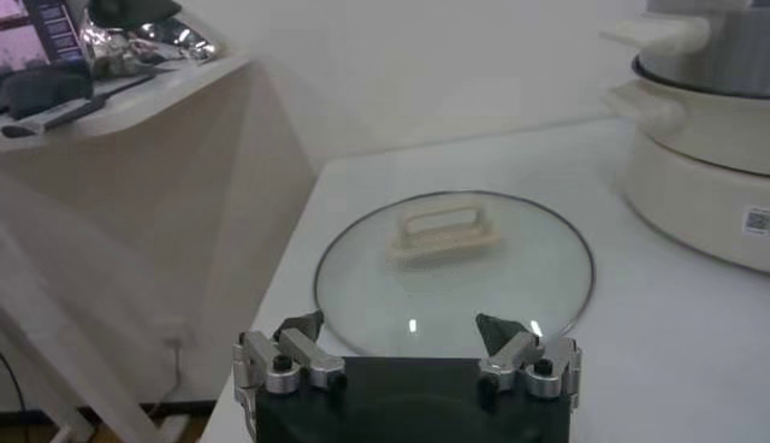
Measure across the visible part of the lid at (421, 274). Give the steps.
Physical size ~ 27.4 cm
Edges: (317, 274), (593, 274)
Apparent size = 593 - 317 = 276 px
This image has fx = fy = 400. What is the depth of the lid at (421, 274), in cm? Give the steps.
Distance = focal length * physical size / apparent size = 400 * 27.4 / 276 = 39.7 cm
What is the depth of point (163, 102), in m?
0.40
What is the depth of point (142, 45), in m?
0.55
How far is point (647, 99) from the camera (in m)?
0.34
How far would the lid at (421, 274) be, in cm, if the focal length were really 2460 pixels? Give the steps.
Distance = focal length * physical size / apparent size = 2460 * 27.4 / 276 = 244.2 cm
